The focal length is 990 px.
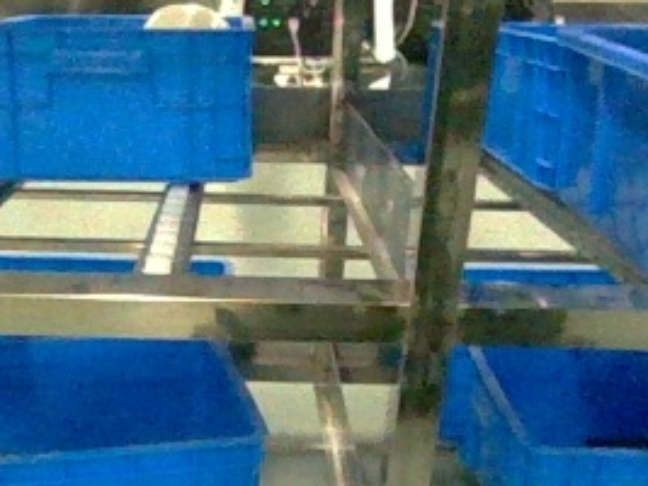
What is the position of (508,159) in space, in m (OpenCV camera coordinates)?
(0.221, -0.101, 1.220)

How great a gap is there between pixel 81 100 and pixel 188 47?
12.3cm

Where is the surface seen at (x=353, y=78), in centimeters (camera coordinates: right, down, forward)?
(3.9, -23.3, 142.2)

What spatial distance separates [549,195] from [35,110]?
55.2 centimetres

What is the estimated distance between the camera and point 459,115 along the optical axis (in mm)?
678

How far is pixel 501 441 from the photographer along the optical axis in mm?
1081

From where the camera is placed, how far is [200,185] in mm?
1094

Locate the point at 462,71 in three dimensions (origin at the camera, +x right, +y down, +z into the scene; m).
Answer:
(0.091, -0.113, 0.668)

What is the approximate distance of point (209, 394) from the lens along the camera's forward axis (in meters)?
1.181

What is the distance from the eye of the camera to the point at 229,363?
114.8cm

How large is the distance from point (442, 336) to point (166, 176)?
0.400 meters

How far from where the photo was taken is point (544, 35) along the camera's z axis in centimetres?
105.3

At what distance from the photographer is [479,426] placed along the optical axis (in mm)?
1172

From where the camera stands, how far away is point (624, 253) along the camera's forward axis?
33.81 inches

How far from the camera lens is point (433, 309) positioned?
742 millimetres
